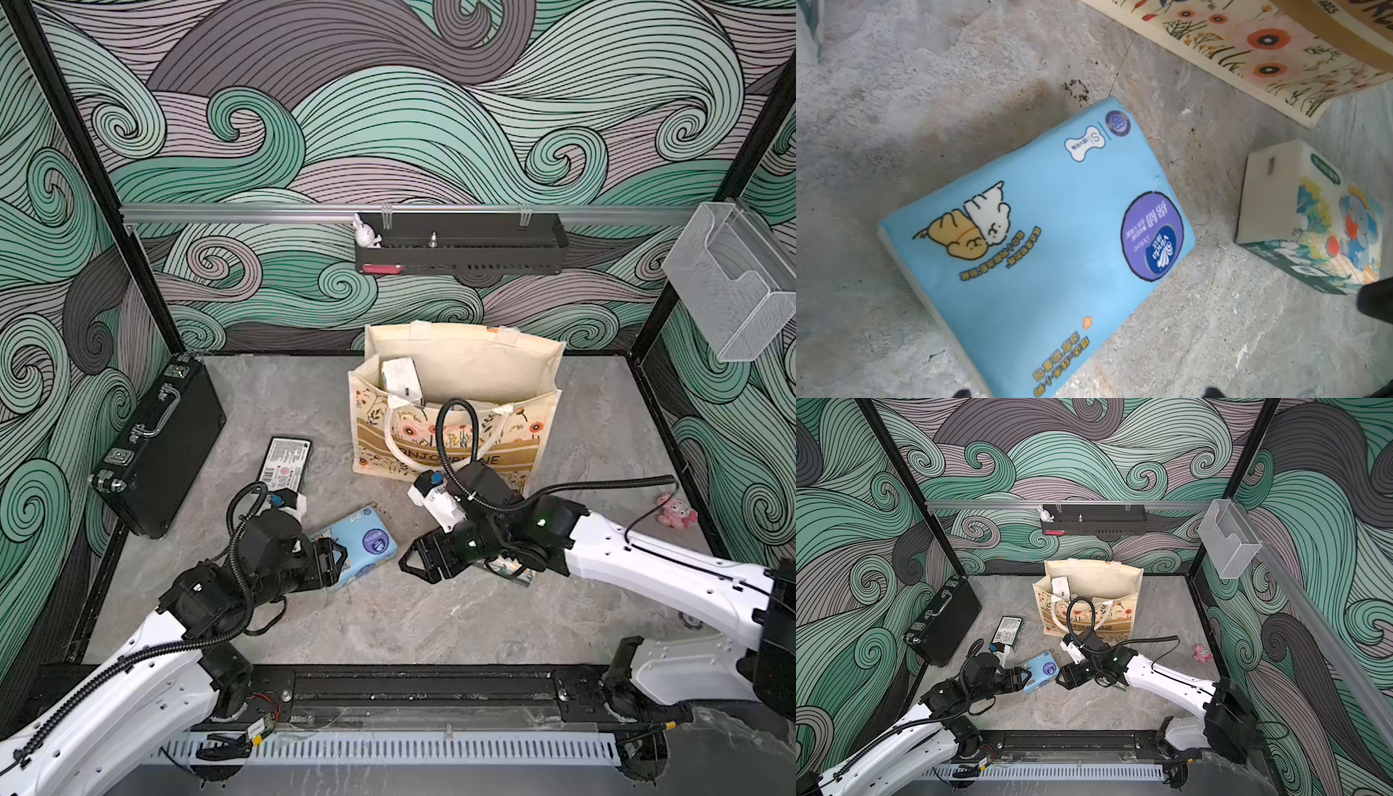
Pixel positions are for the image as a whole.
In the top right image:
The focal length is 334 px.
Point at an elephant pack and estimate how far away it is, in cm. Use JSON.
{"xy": [1307, 219], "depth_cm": 26.6}
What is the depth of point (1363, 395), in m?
0.388
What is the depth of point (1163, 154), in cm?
27.6
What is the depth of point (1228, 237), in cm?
30.2
